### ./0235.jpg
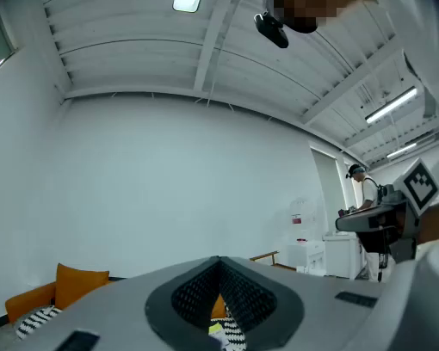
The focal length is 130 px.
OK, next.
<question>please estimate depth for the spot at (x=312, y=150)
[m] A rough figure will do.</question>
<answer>2.6</answer>
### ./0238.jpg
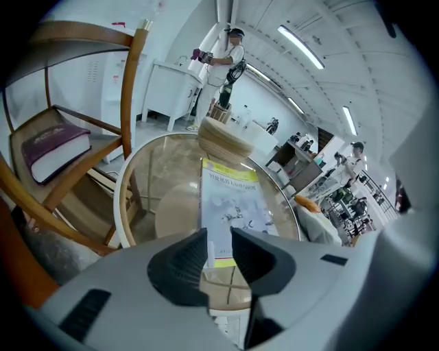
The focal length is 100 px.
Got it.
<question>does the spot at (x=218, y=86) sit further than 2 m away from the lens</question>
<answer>no</answer>
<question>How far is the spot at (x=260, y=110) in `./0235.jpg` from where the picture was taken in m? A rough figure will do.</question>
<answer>1.9</answer>
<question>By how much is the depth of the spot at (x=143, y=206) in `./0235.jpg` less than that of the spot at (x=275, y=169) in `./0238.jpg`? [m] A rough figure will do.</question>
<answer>1.4</answer>
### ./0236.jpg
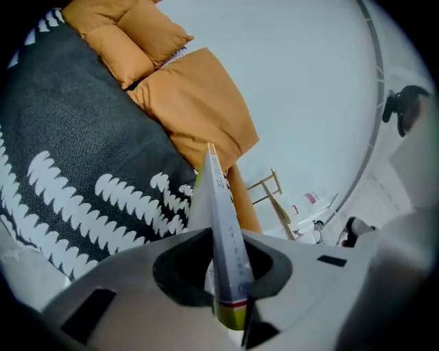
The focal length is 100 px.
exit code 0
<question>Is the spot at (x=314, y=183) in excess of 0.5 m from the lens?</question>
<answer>yes</answer>
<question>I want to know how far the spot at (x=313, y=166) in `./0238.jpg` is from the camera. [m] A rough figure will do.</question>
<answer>1.3</answer>
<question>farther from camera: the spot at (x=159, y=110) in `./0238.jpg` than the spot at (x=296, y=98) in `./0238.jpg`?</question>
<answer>no</answer>
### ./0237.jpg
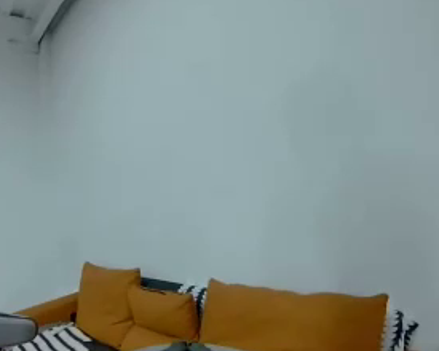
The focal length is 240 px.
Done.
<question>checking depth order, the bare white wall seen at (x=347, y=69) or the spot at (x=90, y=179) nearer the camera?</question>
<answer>bare white wall seen at (x=347, y=69)</answer>
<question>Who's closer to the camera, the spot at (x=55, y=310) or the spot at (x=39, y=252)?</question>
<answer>spot at (x=55, y=310)</answer>
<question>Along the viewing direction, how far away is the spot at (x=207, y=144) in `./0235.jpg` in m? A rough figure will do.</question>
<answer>1.6</answer>
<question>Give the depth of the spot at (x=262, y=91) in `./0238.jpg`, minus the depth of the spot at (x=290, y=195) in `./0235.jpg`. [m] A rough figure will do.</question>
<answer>2.6</answer>
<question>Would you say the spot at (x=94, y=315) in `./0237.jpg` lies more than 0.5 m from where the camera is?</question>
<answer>yes</answer>
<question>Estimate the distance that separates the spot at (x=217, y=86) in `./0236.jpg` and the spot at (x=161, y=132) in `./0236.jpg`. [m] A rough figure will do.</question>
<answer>0.3</answer>
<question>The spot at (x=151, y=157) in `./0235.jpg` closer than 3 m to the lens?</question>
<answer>yes</answer>
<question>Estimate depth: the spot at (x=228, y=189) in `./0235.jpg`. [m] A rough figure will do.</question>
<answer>1.4</answer>
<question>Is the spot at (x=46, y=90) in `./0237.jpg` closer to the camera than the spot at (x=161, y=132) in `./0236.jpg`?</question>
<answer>no</answer>
